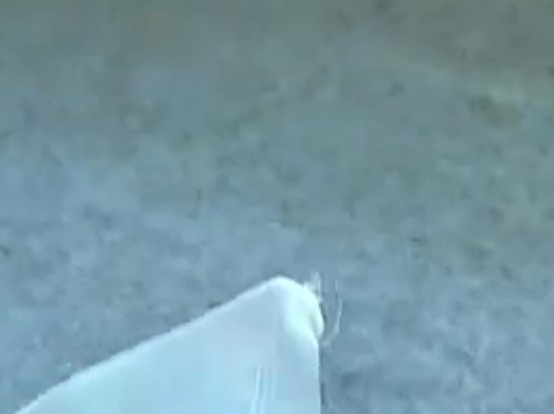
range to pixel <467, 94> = 0.436 m.
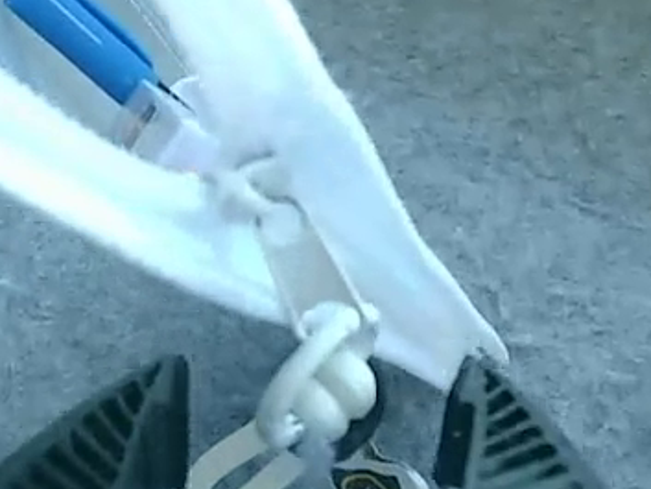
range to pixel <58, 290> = 0.285 m.
